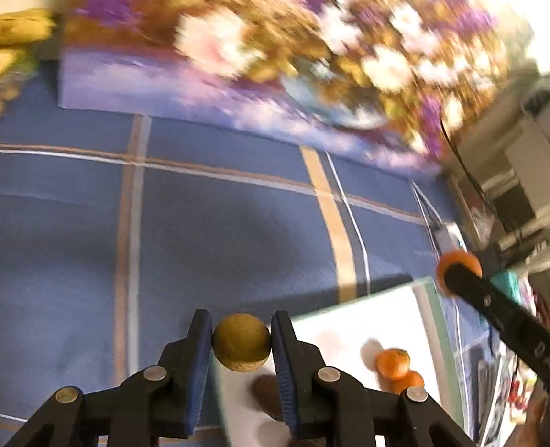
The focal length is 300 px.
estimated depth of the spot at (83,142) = 226 millimeters
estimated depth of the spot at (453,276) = 152 millimeters
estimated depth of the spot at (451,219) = 523 millimeters
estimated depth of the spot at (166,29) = 215 millimeters
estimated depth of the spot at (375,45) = 278 millimeters
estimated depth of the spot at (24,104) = 210 millimeters
